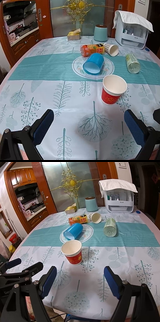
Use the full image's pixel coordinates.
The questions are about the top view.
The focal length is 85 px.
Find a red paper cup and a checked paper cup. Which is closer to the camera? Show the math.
Red paper cup: pixel (112, 90), depth ≈ 22.6 cm
Checked paper cup: pixel (111, 49), depth ≈ 43.7 cm
Comparison: 22.6 < 43.7
Closer to the camera: red paper cup
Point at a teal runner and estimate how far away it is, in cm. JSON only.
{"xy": [49, 67], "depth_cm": 38.6}
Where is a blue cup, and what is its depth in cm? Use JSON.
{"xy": [93, 64], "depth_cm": 31.5}
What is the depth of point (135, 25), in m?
0.43
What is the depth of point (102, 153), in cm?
16.8
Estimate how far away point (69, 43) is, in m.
0.59
